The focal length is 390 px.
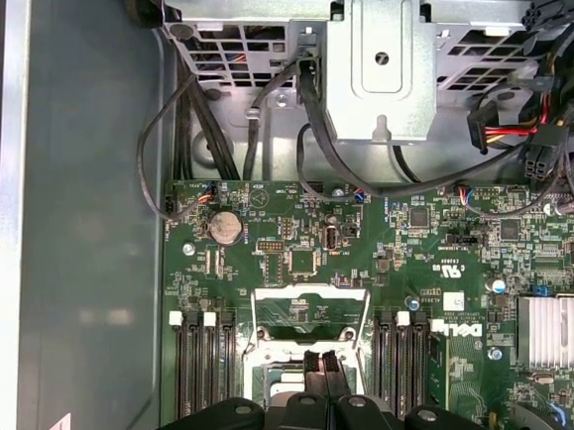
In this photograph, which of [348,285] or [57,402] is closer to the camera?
[57,402]

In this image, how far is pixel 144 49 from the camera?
0.723ft

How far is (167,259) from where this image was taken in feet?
0.826

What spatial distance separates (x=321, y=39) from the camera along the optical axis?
0.183 meters

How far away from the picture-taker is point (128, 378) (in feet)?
0.672

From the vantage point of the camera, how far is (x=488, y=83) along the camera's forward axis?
0.249m

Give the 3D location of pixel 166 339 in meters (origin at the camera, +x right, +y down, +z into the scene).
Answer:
(-0.077, 0.079, 0.249)

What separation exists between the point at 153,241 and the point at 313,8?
6.23 inches

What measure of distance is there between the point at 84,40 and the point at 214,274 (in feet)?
0.489

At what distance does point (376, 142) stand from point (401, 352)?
14.3 centimetres

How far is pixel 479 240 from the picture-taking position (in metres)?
0.253

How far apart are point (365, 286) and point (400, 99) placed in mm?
125

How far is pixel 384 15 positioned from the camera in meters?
0.174

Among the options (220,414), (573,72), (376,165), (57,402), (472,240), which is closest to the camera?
(220,414)

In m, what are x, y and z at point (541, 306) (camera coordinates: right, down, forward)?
(0.158, 0.057, 0.243)

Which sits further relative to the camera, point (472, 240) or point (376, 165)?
point (376, 165)

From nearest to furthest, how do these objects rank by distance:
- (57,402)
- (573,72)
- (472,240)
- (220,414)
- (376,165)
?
1. (220,414)
2. (57,402)
3. (573,72)
4. (472,240)
5. (376,165)

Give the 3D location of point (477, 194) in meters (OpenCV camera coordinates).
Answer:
(0.123, -0.013, 0.255)

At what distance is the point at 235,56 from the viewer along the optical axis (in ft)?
0.703

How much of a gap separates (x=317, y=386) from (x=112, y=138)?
0.463 feet

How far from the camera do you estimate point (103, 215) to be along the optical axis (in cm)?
17.5

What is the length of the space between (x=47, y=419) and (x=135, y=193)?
0.113 meters

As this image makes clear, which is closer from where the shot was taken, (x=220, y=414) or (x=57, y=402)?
(x=220, y=414)
